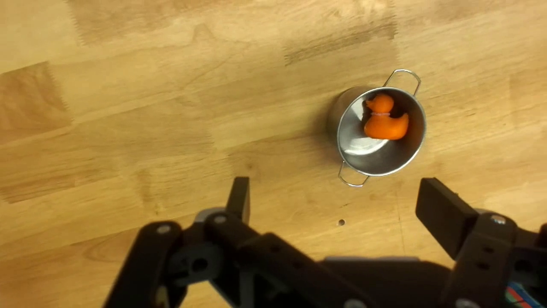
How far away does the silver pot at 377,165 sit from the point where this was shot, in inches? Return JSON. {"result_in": 14.4}
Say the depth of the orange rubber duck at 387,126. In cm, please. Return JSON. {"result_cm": 35.9}
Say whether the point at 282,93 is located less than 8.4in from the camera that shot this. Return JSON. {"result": false}
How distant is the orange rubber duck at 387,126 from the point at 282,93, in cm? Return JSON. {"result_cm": 12.9}
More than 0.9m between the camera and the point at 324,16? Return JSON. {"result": false}
